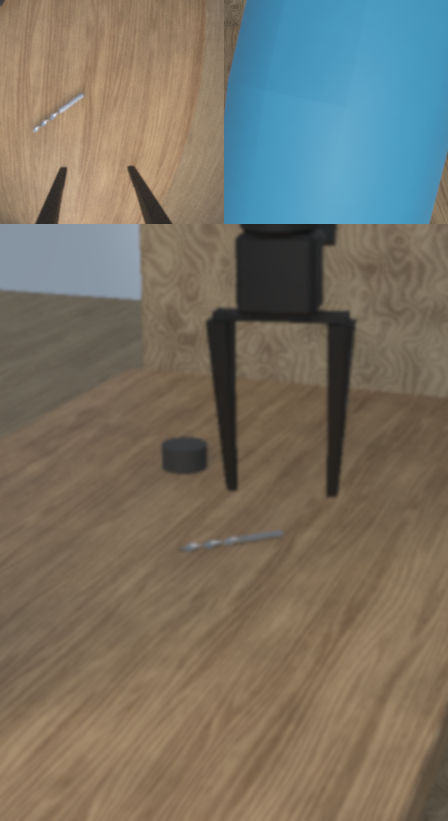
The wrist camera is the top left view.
the spot at pixel column 188, row 10 distance from viewpoint: 19.9 cm.
d(the spot at pixel column 188, row 10, the spot at pixel column 31, row 16): 21.0 cm.
camera-to-spot at pixel column 31, row 16 distance: 17.2 cm.
the spot at pixel column 81, row 148 z distance from camera: 23.2 cm.
the spot at pixel column 54, row 92 compared to the spot at pixel column 185, row 185, nearer: The spot at pixel column 54, row 92.
the spot at pixel column 49, row 92 depth: 20.3 cm.
Euclidean the spot at pixel column 24, row 1–the spot at pixel column 81, row 148: 21.0 cm.
